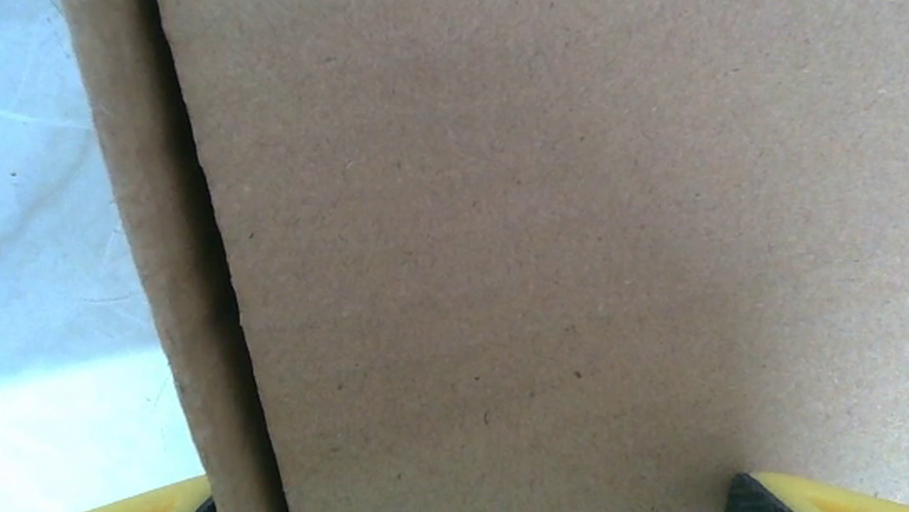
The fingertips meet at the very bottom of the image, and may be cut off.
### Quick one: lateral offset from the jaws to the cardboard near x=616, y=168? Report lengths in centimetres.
1.3 to the right

